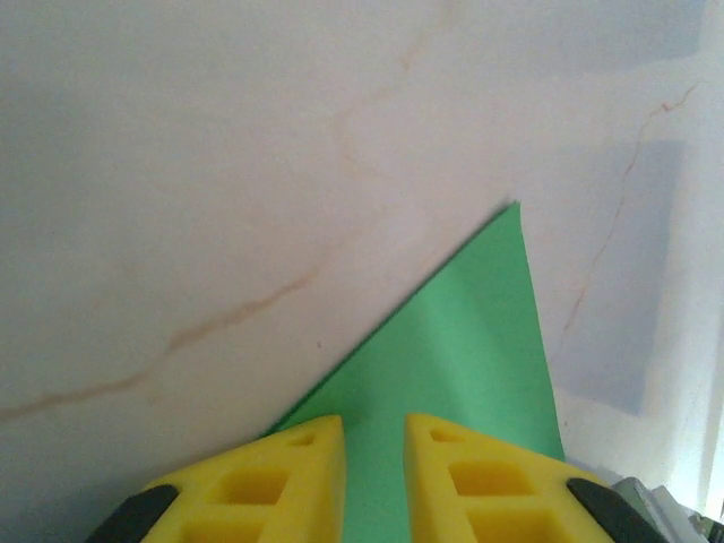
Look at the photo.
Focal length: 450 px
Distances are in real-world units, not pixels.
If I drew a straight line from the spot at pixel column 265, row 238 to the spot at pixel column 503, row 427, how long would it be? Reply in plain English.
4.1 inches or so.
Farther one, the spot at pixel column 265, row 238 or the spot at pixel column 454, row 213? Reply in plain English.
The more distant is the spot at pixel column 454, row 213.
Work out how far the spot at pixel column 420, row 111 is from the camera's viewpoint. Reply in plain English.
The depth is 3.6 inches.
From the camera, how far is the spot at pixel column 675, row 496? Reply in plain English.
It's 13.8 inches away.
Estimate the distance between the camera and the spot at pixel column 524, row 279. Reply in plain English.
I'd estimate 5.1 inches.
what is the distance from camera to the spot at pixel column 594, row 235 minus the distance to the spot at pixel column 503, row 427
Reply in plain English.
The spot at pixel column 594, row 235 is 0.9 inches farther back.
